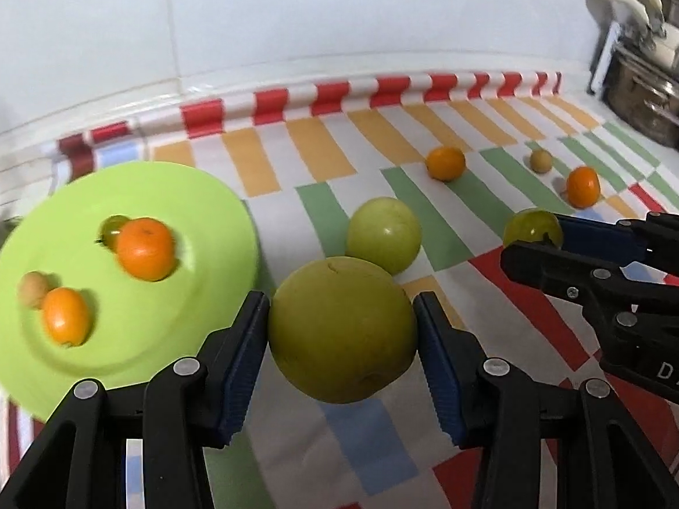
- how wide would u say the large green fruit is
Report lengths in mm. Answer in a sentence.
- The real-world width of the large green fruit is close to 44mm.
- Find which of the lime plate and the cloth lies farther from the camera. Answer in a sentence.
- From the camera's viewpoint, the farther of the lime plate and the cloth is the cloth.
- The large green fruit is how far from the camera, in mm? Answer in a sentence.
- Along the camera's viewing axis, the large green fruit is 91mm out.
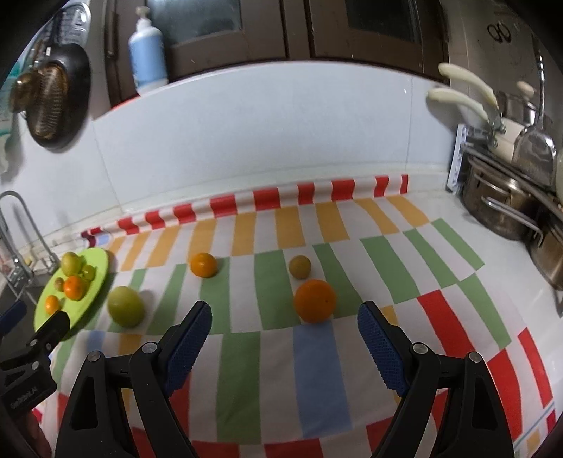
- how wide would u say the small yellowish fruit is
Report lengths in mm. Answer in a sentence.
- The real-world width of the small yellowish fruit is close to 26mm.
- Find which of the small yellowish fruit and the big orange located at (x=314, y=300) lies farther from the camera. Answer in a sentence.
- From the camera's viewpoint, the farther of the small yellowish fruit and the big orange located at (x=314, y=300) is the small yellowish fruit.
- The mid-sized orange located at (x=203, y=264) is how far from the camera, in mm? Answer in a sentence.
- Along the camera's viewing axis, the mid-sized orange located at (x=203, y=264) is 247mm out.
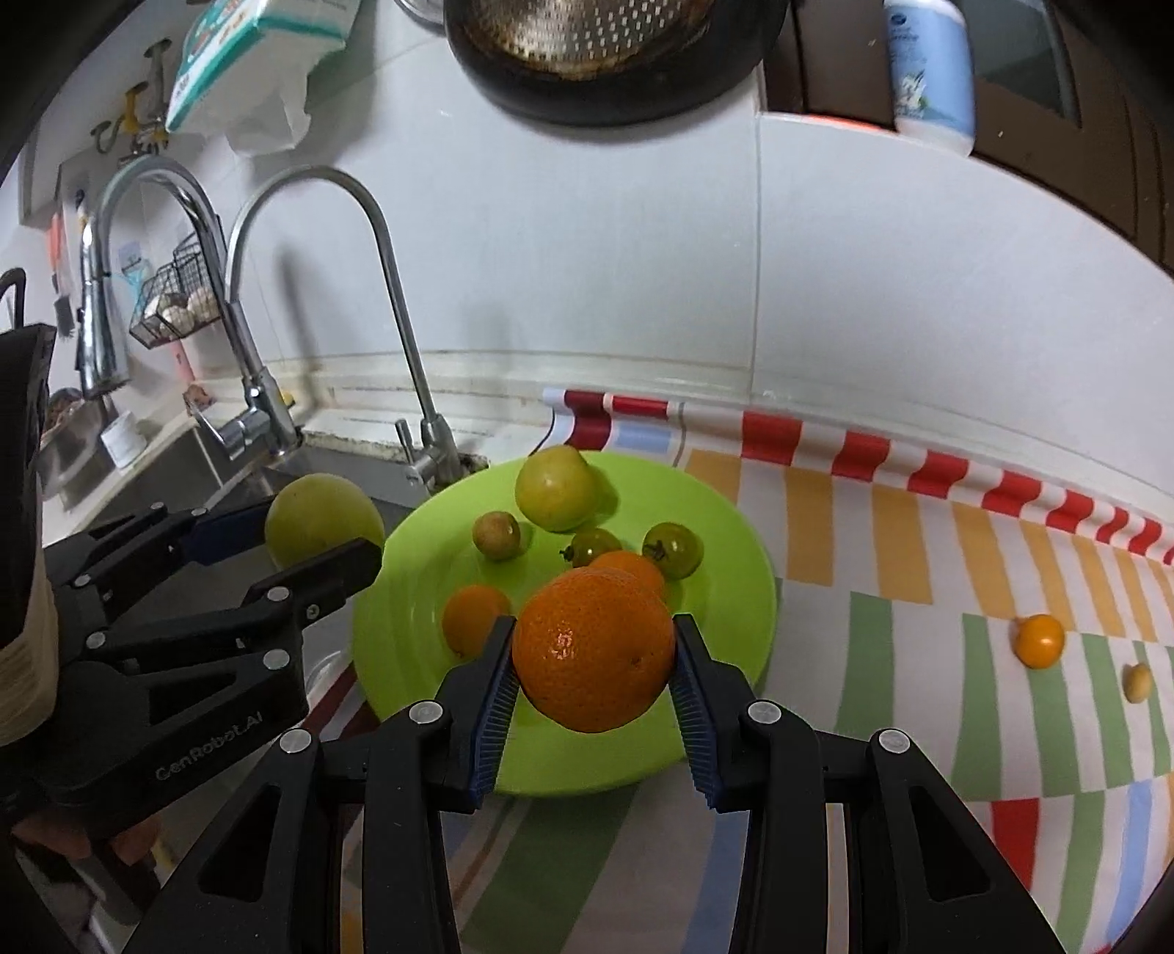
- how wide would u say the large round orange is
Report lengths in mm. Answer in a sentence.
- The real-world width of the large round orange is close to 36mm.
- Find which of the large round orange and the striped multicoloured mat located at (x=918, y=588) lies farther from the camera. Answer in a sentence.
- From the camera's viewpoint, the farther of the large round orange and the striped multicoloured mat is the striped multicoloured mat.
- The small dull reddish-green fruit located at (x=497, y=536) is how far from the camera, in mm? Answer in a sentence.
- Along the camera's viewing axis, the small dull reddish-green fruit located at (x=497, y=536) is 245mm out.
